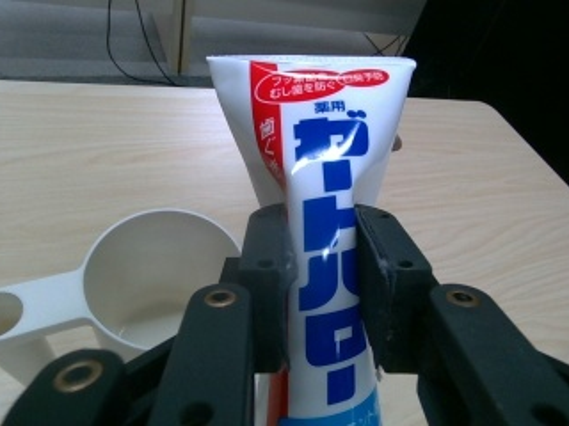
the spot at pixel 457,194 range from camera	43.8 cm.
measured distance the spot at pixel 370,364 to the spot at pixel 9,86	41.3 cm.
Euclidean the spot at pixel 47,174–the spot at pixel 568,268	51.2 cm.
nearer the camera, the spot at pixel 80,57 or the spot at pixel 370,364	The spot at pixel 370,364.
